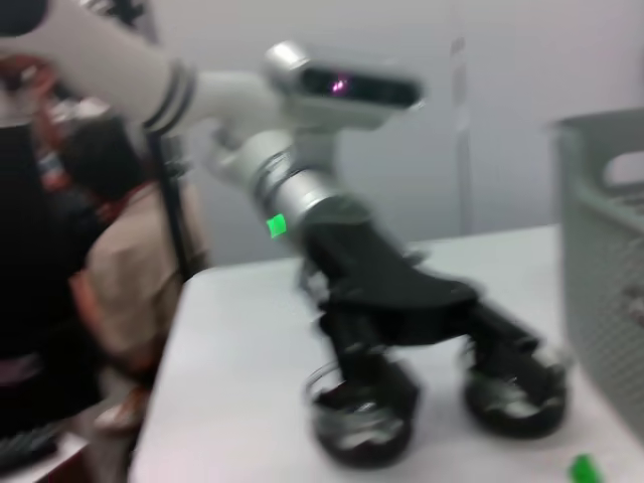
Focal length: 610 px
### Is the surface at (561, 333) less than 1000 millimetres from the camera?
yes

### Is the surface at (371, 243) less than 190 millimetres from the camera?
no

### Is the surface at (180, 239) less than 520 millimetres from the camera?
no

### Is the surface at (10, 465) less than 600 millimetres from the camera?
no

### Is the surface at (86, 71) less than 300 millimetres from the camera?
no

